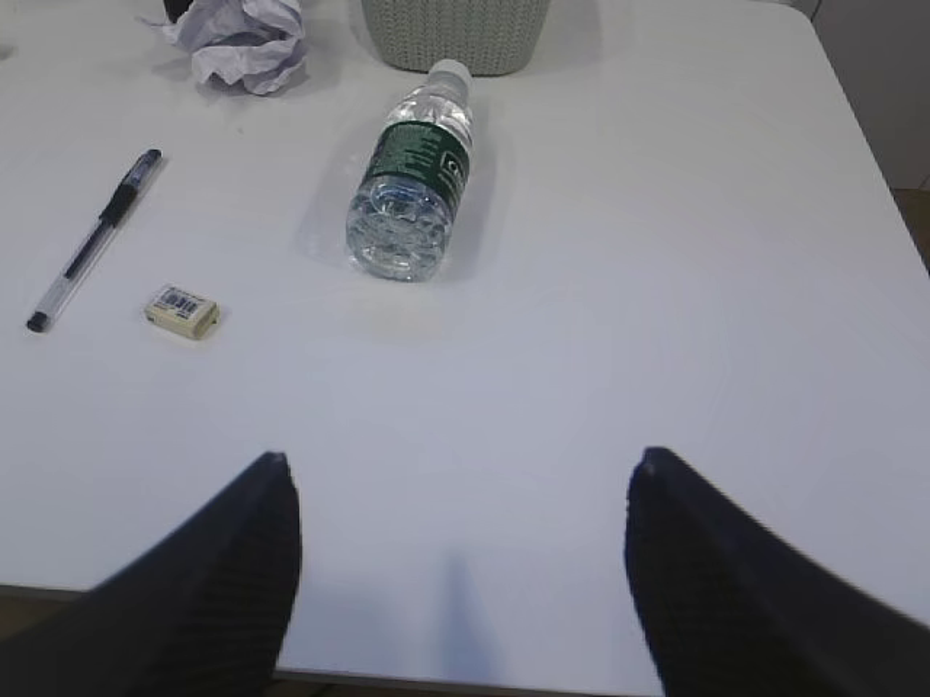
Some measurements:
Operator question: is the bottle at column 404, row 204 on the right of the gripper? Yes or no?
no
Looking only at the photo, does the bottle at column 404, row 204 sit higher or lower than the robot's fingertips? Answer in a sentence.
The bottle at column 404, row 204 is higher in the photo.
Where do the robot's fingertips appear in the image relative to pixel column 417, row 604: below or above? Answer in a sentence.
In the image, the robot's fingertips are above pixel column 417, row 604.
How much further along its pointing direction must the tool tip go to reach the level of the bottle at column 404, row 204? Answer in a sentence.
Moving straight along its axis, the tool tip reaches the level of the bottle at column 404, row 204 after 28.7 cm.
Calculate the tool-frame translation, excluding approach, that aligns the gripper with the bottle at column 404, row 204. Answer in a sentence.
Aligning the claw with the bottle at column 404, row 204 in the gripper's own frame takes 2.6 cm left and 3.1 cm down.
